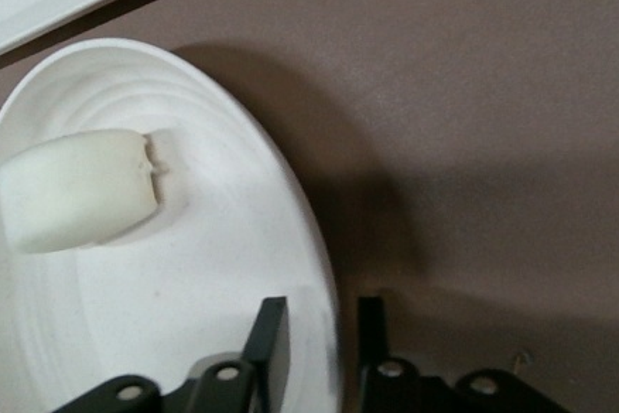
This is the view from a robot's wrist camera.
> Estimate how far from the lens the small pale cream oblong bun is. Give it in centimetres. Reply in plain English.
Depth: 18.3 centimetres.
> Jaw opening for the small pale cream oblong bun? Give it in centimetres. Reply in plain English.
Probably around 5.2 centimetres.
> Using depth, how far is the plate at pixel column 163, row 297 from the small pale cream oblong bun at pixel column 75, row 190? Give it in centimetres. Reply in plain English.
Roughly 4.9 centimetres in a straight line.
